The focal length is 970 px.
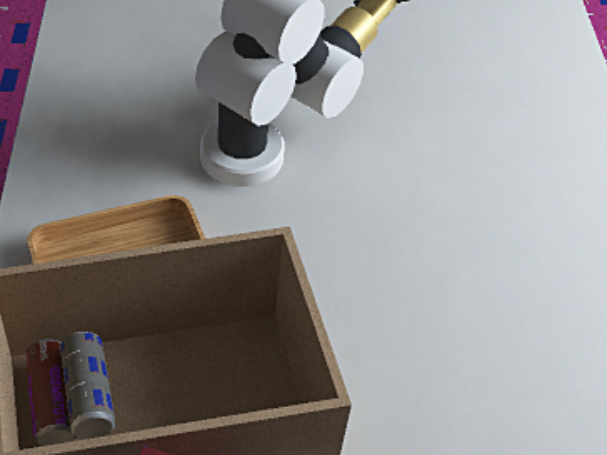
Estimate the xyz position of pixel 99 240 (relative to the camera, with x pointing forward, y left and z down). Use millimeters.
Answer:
(1379, 295, 19)

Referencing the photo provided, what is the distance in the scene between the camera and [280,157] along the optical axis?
1485mm

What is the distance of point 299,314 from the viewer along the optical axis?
3.840 ft

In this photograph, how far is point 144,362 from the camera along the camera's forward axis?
124.6 centimetres

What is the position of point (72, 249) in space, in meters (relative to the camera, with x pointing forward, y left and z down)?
(1.365, 0.331, 0.031)

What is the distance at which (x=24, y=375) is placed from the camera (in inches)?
47.84

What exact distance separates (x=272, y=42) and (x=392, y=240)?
335 millimetres

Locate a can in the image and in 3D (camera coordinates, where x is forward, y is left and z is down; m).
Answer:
(87,385), at (1.114, 0.253, 0.187)

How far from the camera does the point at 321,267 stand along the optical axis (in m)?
1.38

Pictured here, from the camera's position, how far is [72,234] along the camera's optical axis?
1378 millimetres

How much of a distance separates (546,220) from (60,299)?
72.5 centimetres

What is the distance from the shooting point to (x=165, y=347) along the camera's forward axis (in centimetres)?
126.5

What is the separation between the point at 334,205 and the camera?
4.813 feet

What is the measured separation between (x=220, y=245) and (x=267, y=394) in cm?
20.5

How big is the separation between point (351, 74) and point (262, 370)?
1.589 feet
